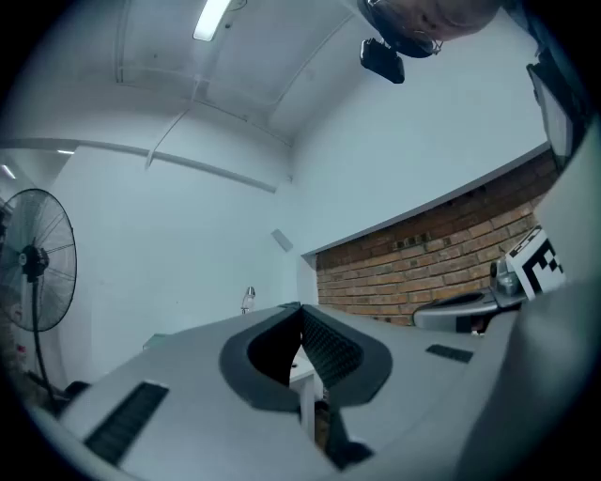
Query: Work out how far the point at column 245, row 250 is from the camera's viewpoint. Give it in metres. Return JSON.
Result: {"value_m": 1.10}
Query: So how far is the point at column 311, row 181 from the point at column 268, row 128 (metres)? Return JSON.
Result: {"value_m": 1.17}
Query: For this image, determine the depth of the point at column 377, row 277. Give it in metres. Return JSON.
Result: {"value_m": 0.76}
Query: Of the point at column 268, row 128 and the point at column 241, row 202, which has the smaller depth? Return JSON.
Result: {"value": "point at column 241, row 202"}
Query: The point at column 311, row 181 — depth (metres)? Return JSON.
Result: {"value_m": 1.26}
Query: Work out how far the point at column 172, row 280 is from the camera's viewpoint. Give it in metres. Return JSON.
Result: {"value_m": 0.72}
